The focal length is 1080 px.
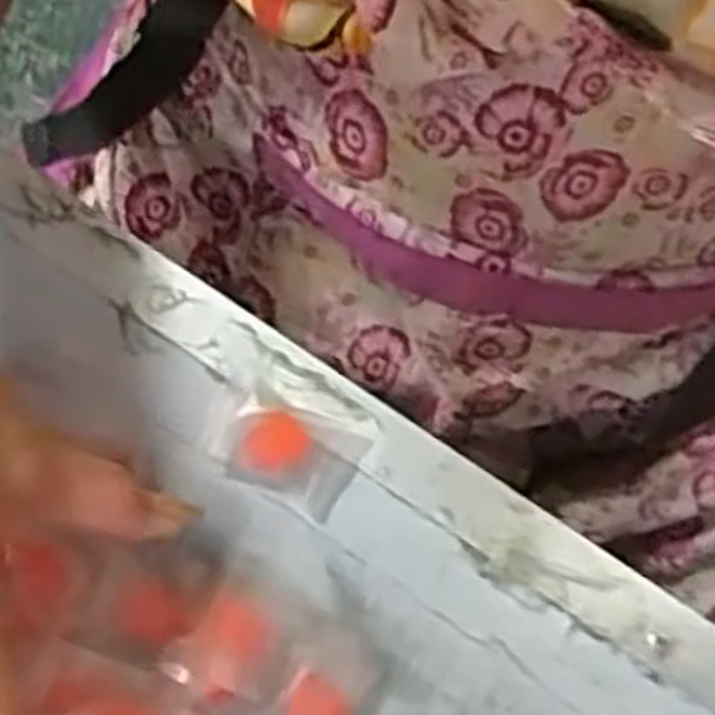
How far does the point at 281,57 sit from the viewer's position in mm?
395

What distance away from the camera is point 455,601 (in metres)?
0.375

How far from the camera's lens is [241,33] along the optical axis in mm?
410

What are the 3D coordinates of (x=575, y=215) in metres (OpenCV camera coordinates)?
(0.073, -0.047, 0.373)

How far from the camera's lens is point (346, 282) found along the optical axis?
1.545 feet

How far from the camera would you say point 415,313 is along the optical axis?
0.425 m

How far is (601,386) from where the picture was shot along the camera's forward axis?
45.4 centimetres

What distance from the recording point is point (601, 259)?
39.2 cm

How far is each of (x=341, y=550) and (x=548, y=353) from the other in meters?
0.120

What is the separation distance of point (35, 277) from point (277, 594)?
0.472 ft

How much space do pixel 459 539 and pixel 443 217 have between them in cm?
11.5

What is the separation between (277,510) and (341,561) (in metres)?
0.028

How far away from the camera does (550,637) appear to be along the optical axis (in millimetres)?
375

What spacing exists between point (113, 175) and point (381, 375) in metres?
0.144

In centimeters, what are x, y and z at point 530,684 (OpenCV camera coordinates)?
(5.8, 11.2, 37.2)

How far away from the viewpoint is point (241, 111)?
420mm

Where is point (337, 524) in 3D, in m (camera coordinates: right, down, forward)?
(-0.008, 0.059, 0.376)
